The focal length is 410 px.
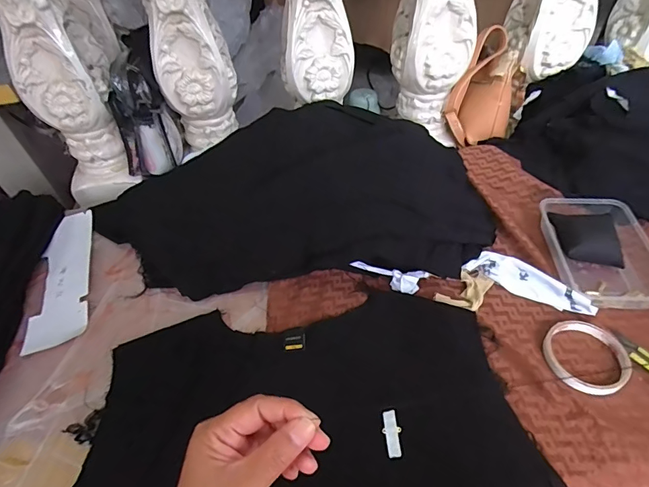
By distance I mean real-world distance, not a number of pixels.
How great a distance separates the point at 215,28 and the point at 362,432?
621mm

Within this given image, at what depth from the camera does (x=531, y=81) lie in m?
0.732

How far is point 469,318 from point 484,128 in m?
0.408

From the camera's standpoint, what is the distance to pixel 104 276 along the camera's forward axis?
587mm

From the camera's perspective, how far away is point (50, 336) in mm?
520

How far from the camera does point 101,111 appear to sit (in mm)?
665

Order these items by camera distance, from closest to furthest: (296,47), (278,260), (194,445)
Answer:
(194,445)
(278,260)
(296,47)

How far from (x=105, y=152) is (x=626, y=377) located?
0.820m

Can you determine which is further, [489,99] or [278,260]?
[489,99]

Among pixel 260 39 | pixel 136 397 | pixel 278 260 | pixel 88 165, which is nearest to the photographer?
pixel 136 397

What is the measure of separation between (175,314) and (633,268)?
0.602 metres

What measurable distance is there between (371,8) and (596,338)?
0.985 m

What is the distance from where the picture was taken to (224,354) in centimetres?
48.8

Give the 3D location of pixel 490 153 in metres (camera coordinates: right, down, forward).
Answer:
(0.287, -0.155, 0.715)

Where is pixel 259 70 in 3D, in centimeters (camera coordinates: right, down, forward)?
(-16.2, -43.0, 102.9)

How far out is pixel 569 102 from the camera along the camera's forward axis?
65.6 cm

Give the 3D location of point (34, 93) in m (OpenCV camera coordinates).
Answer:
(-0.424, -0.220, 0.606)

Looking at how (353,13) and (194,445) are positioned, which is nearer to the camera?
(194,445)

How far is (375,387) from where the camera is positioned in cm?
44.5

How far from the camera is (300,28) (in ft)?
2.027

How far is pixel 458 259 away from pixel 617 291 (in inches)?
7.85

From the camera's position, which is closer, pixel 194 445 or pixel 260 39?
pixel 194 445

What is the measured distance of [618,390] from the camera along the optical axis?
43.4 cm
